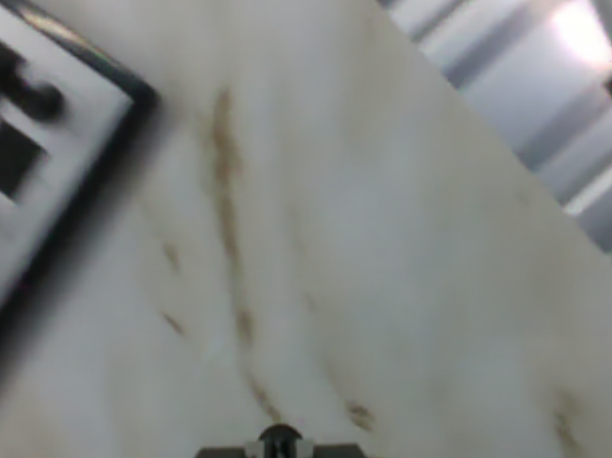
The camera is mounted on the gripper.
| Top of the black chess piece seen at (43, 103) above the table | 2.0cm. |
